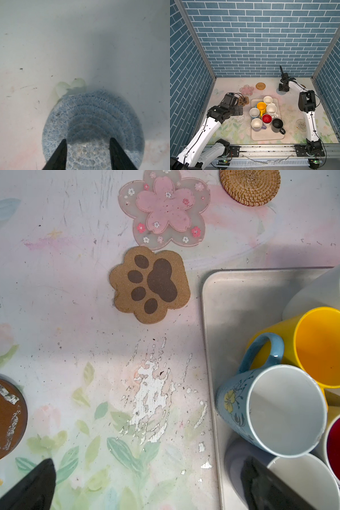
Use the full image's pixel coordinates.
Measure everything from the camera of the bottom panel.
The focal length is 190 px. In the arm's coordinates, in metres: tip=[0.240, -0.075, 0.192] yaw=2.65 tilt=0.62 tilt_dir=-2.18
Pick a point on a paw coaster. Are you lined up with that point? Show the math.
Paw coaster: at (149, 284)
Spot straight below the gripper: (136, 411)
Offset right in the picture ≈ 0.020 m
Offset up in the picture ≈ 0.182 m
Picture right, in the arm's axes = (cos(yaw), sin(yaw)) = (cos(2.65), sin(2.65)) = (-0.882, 0.472)
Picture up, in the arm's axes = (-sin(yaw), cos(yaw)) = (-0.472, -0.882)
Move = offset right · picture right + offset up · picture up = 0.020 · (-0.882, 0.472) + 0.182 · (-0.472, -0.882) = (-0.104, -0.151) m
Target = tip + move = (0.240, -0.075) + (-0.104, -0.151) = (0.136, -0.226) m
Length of the move = √((-0.104)² + (-0.151)²) = 0.183 m
Lined up (within 0.02 m)? 0.183 ≥ 0.02, so no
